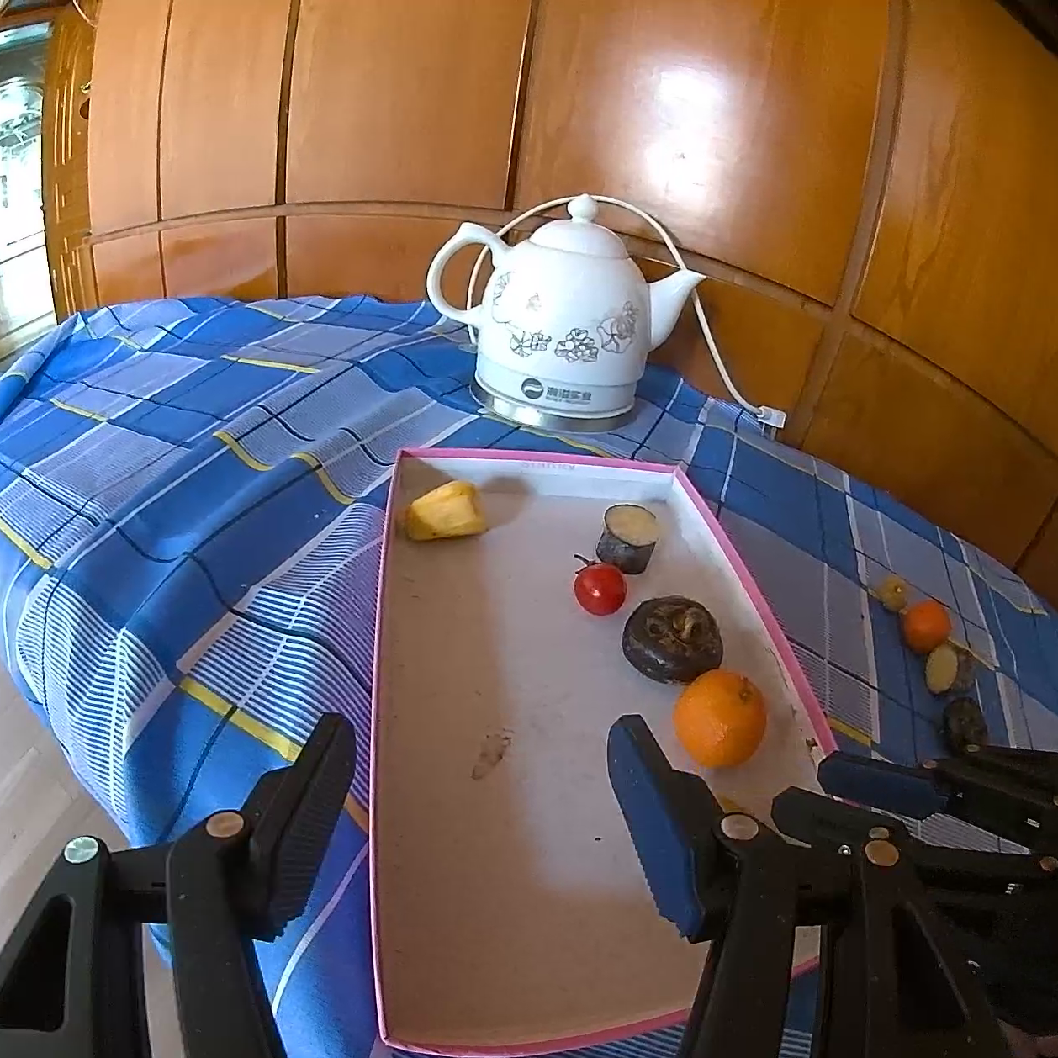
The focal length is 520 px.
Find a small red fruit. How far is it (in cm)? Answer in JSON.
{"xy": [598, 586], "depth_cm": 24.6}
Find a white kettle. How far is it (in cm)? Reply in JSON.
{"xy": [569, 320], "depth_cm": 35.0}
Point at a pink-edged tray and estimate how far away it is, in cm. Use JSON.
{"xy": [518, 932], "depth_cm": 14.7}
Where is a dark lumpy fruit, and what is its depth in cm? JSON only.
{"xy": [673, 639], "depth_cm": 21.9}
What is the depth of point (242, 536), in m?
0.257
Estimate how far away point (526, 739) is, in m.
0.204
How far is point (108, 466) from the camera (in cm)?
33.0
